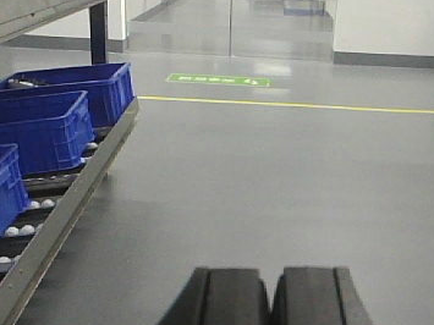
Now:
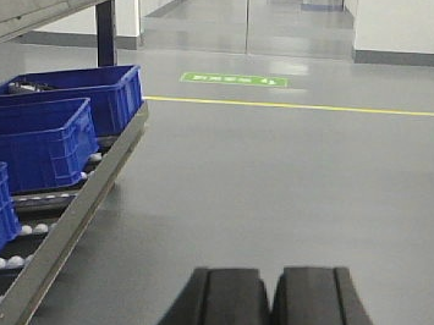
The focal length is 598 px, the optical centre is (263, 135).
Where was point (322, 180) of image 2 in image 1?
[302, 170]
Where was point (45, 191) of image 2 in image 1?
[48, 173]
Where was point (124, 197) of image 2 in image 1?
[116, 186]
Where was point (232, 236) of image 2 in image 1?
[219, 219]
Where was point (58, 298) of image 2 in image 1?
[59, 273]
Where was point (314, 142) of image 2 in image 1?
[295, 136]
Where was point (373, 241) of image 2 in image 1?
[348, 222]
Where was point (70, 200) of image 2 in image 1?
[72, 180]
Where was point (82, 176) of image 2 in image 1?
[81, 161]
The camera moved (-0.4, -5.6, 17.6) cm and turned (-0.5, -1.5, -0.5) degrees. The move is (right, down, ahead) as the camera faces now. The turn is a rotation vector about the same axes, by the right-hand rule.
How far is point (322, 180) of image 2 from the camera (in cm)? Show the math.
Same point in image 1: (302, 170)
Lens distortion: small
Corrected for the turn = (302, 170) rotated by (0.5, 1.5, 0.5) degrees = (317, 165)
Shift in y = 165 - 180 = -15 px
Pixels from centre = 165 - 135 = 30 px
Depth = (focal length * move down - pixels from centre * move ahead) / shift = (598 * (-5.6) - 30 * 17.6) / (-15) = (-3348.8 - 528) / (-15) = -3876.8 / (-15) = 258.5 cm
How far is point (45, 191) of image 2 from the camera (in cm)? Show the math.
Same point in image 1: (48, 173)
Lens distortion: small
Corrected for the turn = (48, 173) rotated by (0.5, 1.5, 0.5) degrees = (65, 166)
Shift in y = 166 - 191 = -25 px
Pixels from centre = 166 - 135 = 31 px
Depth = (focal length * move down - pixels from centre * move ahead) / shift = (598 * (-5.6) - 31 * 17.6) / (-25) = (-3348.8 - 545.6) / (-25) = -3894.4 / (-25) = 155.8 cm
